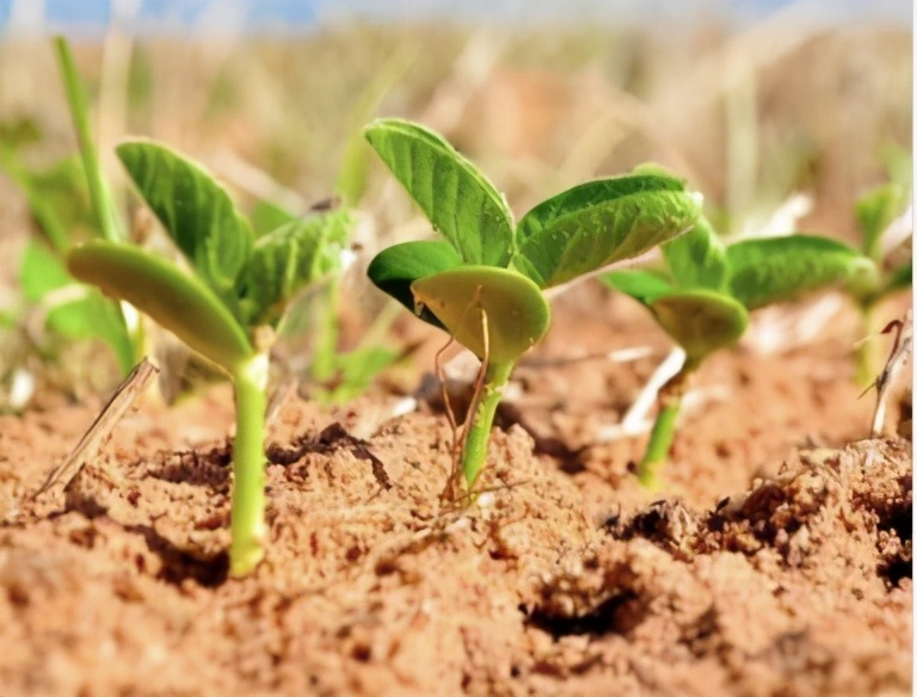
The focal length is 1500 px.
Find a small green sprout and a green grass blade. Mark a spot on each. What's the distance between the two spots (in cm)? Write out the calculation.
Small green sprout: pixel (217, 298), depth ≈ 16.6 cm
Green grass blade: pixel (87, 143), depth ≈ 24.4 cm
Gap in the image plane ≈ 4.4 cm
Depth gap = 24.4 − 16.6 = 7.8 cm
Total distance = √(gap in the image plane² + depth gap²) = √(4.4² + 7.8²) = 9.0 cm
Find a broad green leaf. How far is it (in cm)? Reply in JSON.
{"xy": [165, 298], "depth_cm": 16.0}
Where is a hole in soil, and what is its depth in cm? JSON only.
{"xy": [582, 622], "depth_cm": 17.5}
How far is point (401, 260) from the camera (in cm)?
18.2
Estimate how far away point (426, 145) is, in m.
0.169
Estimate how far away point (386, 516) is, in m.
0.182
